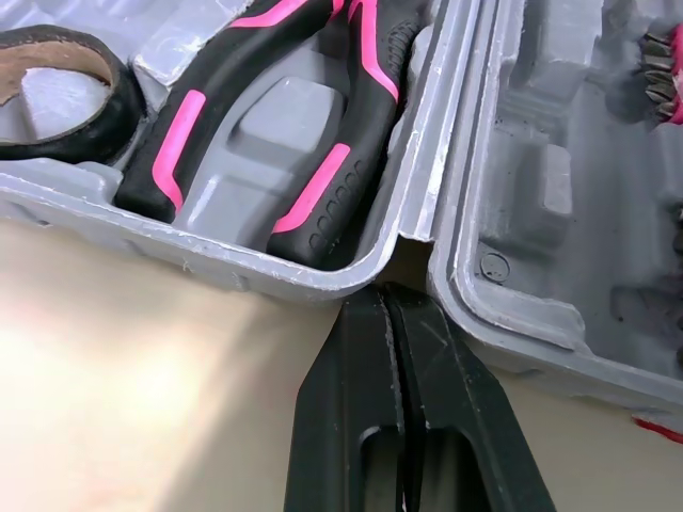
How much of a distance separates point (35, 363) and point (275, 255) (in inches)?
2.41

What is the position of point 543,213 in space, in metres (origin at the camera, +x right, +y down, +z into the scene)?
(0.049, -0.011, 0.103)

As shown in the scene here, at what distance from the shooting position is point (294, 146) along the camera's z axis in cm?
10.4

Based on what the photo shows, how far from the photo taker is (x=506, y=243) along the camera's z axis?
0.106m

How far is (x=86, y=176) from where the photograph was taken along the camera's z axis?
0.083m

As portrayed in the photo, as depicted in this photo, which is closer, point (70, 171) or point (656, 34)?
point (70, 171)

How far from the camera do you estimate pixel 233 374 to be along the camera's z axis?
96 mm

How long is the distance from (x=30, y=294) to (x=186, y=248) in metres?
0.050

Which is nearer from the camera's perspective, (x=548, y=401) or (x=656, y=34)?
(x=548, y=401)

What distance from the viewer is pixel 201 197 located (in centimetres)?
9.7

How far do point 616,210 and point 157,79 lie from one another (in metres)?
0.124

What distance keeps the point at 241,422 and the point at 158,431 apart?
18 mm

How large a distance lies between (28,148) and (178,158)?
31 millimetres

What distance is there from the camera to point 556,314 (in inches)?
3.12

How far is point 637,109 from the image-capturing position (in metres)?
0.130

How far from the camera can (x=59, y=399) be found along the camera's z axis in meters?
0.091

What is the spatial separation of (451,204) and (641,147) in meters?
0.078

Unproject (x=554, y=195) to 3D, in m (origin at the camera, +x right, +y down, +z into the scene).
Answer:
(0.052, -0.015, 0.104)

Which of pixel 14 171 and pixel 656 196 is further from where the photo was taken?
pixel 656 196

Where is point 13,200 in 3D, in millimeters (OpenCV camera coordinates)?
(-67, -12, 84)

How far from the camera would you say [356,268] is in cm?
7.9
